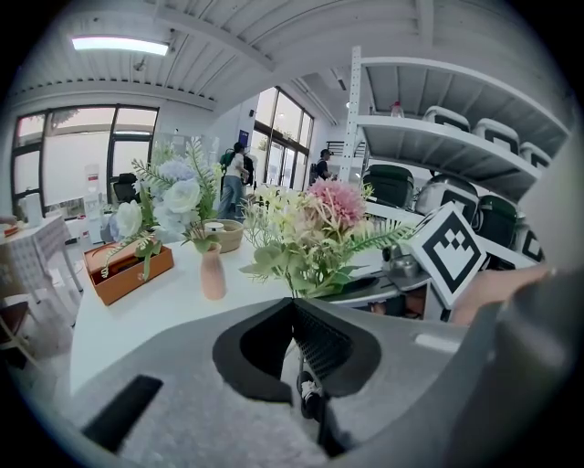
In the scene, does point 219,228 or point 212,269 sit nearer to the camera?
point 212,269

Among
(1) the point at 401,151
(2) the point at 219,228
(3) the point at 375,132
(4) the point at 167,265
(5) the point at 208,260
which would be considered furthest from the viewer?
(1) the point at 401,151

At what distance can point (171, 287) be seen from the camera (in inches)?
10.95

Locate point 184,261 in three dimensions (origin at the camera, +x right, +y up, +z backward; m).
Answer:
(-0.360, -0.100, -0.390)

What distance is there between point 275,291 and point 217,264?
0.560 feet

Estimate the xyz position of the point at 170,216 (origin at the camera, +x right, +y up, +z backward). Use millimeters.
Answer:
(-152, 20, -139)

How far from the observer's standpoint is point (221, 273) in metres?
0.29

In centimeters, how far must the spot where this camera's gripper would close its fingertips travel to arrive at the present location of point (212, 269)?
24.4

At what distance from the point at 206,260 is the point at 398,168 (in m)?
0.93

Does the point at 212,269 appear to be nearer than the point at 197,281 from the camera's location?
Yes

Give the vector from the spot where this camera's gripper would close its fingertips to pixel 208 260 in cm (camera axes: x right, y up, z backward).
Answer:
(-18.4, -0.6, -15.3)

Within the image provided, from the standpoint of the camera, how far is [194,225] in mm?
180

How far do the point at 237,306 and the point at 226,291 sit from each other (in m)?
0.06

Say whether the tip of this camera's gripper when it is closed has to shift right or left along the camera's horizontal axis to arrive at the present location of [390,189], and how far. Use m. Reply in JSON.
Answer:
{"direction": "right", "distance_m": 0.525}

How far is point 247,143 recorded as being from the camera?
3276mm

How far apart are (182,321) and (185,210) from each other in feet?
0.80

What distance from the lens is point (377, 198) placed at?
668 mm

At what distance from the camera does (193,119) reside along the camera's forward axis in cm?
202.1

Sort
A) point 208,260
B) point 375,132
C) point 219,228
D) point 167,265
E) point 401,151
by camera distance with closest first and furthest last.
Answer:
point 208,260 → point 167,265 → point 219,228 → point 375,132 → point 401,151

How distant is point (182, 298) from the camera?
261 mm

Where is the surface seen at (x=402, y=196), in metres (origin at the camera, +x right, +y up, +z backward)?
(0.595, 0.189, -0.614)

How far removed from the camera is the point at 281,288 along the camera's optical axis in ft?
1.23

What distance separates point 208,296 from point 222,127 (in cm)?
376.5

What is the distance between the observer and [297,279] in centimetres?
12.8

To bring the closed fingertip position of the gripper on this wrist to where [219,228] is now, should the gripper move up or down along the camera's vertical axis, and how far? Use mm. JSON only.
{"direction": "up", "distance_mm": 68}

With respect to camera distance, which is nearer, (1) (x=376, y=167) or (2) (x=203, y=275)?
(2) (x=203, y=275)

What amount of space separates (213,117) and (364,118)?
345.4 centimetres
